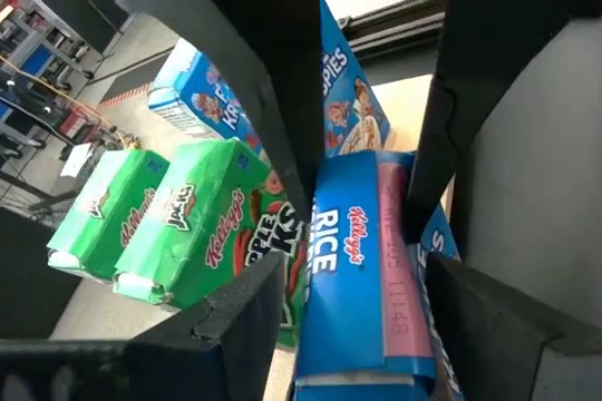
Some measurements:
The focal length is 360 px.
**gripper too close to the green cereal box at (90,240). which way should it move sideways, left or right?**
Right

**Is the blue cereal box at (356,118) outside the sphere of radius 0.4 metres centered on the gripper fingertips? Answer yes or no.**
No

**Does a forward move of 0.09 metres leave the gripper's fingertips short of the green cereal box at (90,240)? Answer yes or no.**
No

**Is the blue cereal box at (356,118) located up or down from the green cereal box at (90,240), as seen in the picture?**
Up

